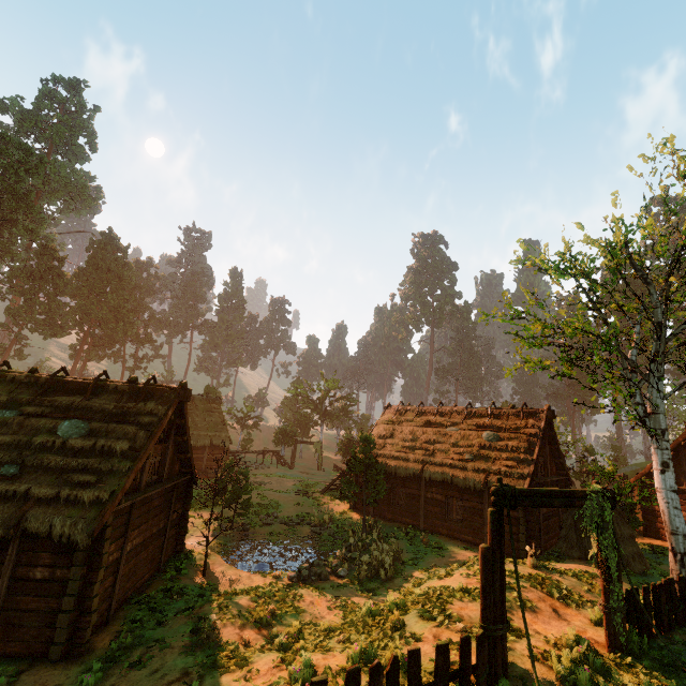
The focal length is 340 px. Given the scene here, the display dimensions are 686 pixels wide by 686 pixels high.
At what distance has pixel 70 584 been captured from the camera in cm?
950

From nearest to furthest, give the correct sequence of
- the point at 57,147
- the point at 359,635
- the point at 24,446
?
the point at 359,635, the point at 24,446, the point at 57,147

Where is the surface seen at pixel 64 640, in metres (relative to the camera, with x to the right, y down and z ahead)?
(-7.43, 7.95, 9.16)

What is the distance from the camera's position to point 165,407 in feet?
45.6

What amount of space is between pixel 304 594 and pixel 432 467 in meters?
10.8

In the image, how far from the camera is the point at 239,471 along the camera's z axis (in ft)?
69.7

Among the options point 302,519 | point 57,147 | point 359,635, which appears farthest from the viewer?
point 57,147

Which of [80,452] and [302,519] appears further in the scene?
[302,519]

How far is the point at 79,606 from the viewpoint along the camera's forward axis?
31.6ft

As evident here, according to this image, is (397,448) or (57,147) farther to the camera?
(57,147)

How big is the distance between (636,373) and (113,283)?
6071cm

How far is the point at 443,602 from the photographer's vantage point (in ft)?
34.6

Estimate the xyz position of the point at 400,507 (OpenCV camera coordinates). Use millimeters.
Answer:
(3780, 10845, 22609)

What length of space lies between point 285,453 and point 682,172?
6170 cm

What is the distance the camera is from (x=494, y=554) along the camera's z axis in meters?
7.39

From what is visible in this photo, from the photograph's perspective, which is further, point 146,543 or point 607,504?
point 146,543

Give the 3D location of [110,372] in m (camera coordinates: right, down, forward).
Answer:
(-53.83, 6.84, 79.56)

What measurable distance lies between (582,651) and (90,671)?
1178cm

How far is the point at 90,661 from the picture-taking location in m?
9.21

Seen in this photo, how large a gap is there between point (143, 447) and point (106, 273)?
165ft

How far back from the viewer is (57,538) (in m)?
9.63

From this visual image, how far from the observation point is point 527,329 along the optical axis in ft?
48.3

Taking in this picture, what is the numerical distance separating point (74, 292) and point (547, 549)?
6471 cm
